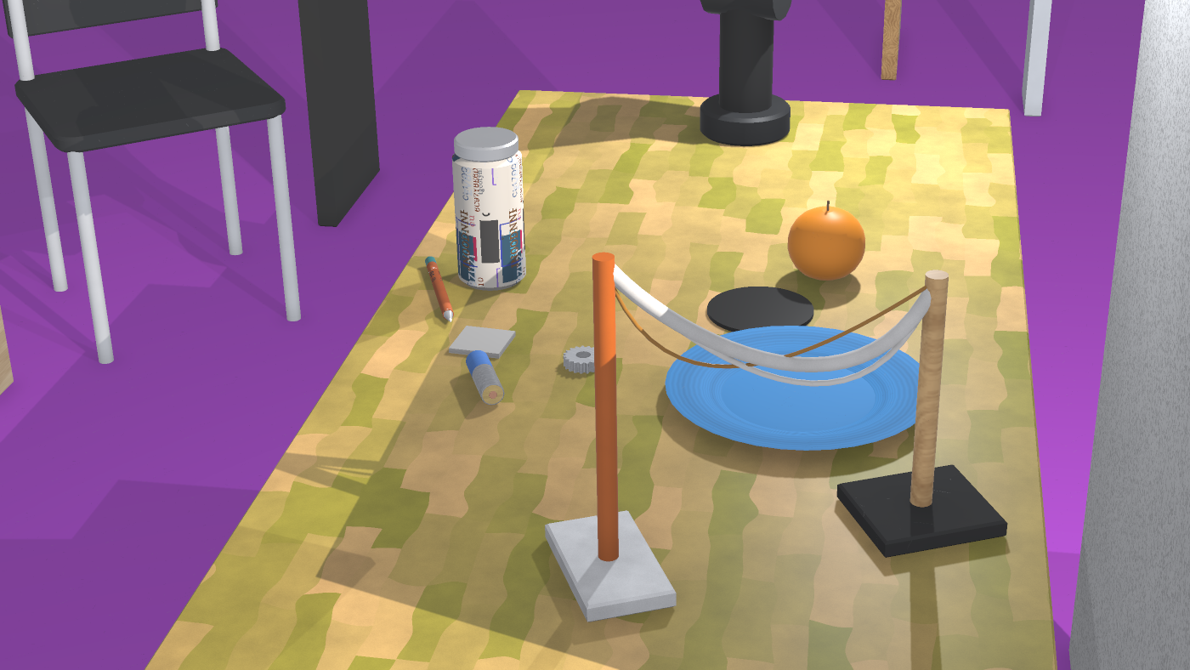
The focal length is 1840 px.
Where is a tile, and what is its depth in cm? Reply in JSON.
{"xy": [482, 341], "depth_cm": 173.4}
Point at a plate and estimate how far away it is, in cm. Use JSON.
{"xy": [792, 406], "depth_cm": 161.0}
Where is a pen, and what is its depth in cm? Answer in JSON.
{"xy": [439, 288], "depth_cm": 182.9}
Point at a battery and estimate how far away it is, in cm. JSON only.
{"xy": [484, 377], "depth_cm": 163.4}
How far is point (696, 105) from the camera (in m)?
2.345
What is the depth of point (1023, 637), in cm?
130.5
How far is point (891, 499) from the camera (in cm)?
144.7
